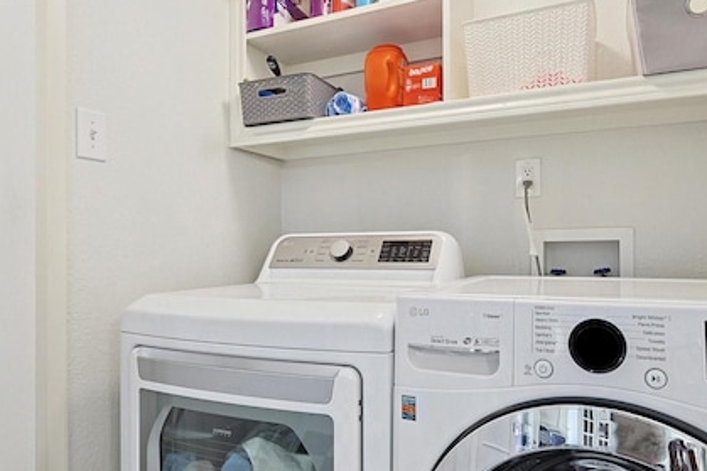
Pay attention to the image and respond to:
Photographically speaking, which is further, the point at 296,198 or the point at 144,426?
the point at 296,198

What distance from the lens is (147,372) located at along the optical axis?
43.2 inches

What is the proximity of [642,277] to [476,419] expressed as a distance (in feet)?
2.77

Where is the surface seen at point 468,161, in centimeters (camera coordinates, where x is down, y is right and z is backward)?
(-24, 38, -160)

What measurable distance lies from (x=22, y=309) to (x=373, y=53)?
1.14m

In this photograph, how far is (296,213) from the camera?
1.90 metres

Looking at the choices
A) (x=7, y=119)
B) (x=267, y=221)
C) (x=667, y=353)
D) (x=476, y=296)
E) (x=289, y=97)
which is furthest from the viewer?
(x=267, y=221)

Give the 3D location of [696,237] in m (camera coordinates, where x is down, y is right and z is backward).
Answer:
(0.01, 0.93, -1.30)

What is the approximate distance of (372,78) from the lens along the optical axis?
1.52 m

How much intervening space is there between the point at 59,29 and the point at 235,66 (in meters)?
0.59

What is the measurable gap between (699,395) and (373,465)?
517 mm

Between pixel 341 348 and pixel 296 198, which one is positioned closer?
pixel 341 348

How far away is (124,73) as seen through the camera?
51.7 inches

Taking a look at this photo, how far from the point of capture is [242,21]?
65.6 inches

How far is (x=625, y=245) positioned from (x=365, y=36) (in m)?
1.04

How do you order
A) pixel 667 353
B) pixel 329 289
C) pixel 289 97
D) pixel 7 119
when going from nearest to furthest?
pixel 667 353 → pixel 7 119 → pixel 329 289 → pixel 289 97

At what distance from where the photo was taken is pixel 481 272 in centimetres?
156

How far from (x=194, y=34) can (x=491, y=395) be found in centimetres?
135

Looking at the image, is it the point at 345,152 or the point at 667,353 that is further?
the point at 345,152

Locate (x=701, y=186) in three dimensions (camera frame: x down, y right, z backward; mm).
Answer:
(-132, 946, -1304)

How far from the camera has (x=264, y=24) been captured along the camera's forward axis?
163 centimetres

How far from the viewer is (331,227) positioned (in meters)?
1.82

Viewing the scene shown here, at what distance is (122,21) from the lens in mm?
1311
